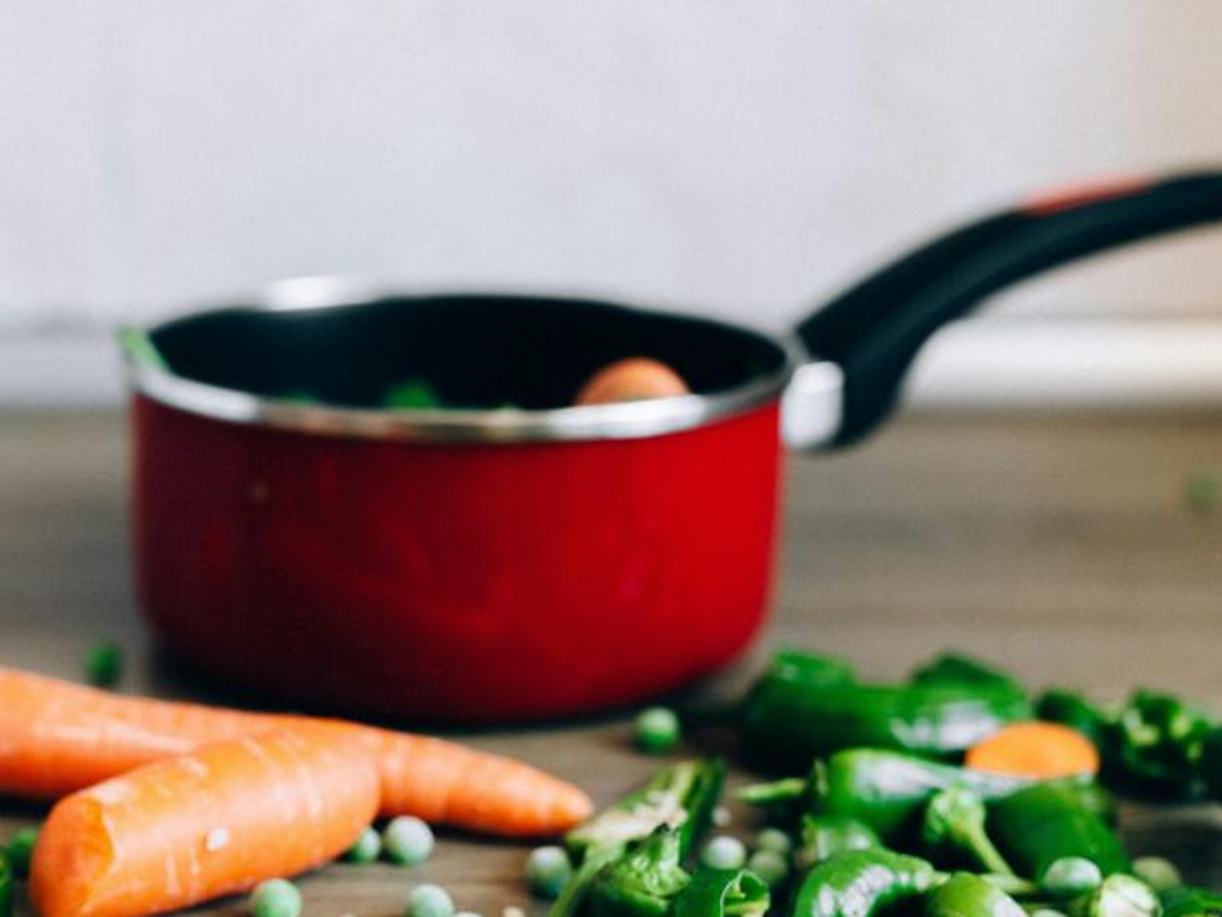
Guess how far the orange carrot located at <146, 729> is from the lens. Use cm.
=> 67.1 cm
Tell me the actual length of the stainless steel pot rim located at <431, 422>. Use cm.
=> 14.3 cm
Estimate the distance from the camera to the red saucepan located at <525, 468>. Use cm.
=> 66.8 cm
